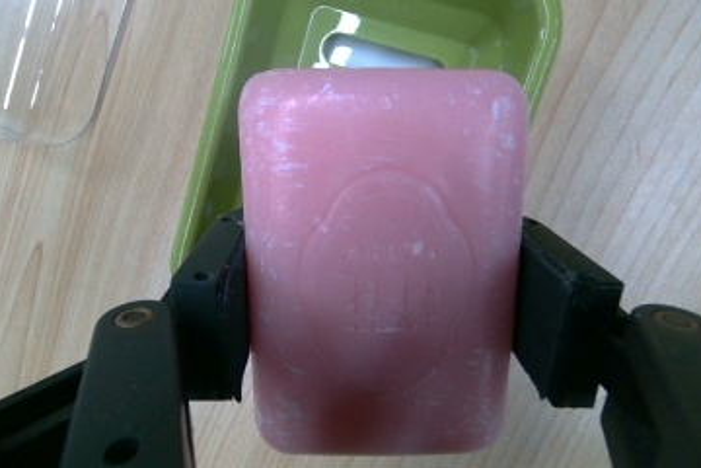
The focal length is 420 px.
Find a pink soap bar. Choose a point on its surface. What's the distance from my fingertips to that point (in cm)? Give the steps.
Where the fingertips would meet: at (367, 262), depth ≈ 11.4 cm
Pink soap bar: at (384, 151), depth ≈ 6.5 cm
Ahead = object depth - fingertip depth = 6.5 - 11.4 = -4.9 cm
Right of the fingertips ≈ -0.1 cm
Down from the fingertips ≈ -2.0 cm
Straight-line distance = √(ahead² + right² + down²) = √((-4.9)² + (-0.1)² + (-2.0)²) = 5.3 cm
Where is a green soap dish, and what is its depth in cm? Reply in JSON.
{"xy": [493, 34], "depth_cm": 12.8}
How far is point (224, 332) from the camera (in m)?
0.07
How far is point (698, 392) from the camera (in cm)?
5.0
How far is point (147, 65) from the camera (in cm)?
16.5
